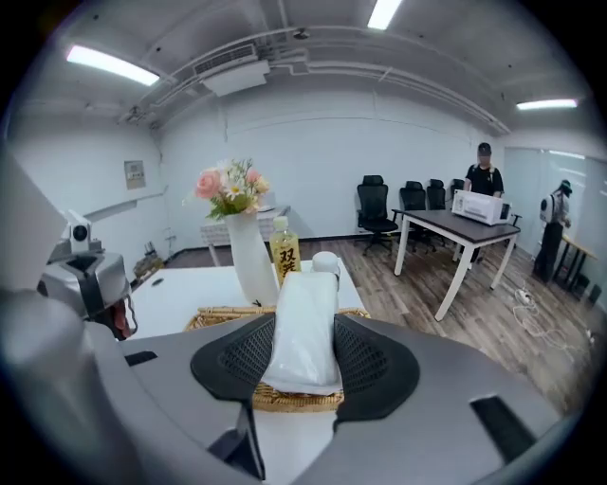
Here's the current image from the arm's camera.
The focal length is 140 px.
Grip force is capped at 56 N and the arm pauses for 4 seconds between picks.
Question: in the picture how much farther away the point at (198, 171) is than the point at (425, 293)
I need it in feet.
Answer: Roughly 3.0 ft

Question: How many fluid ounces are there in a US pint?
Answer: There are 16 US fluid ounces in a US pint.

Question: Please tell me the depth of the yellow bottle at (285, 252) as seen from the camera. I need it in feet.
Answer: Roughly 0.9 ft

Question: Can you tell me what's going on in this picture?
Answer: A gripper is at a white table with a white packet, a wicker basket, a bottle and a vase of flowers, while two people stand farther back in an office-like room.

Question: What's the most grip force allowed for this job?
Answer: 56 N

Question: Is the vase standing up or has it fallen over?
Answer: The vase is standing upright.

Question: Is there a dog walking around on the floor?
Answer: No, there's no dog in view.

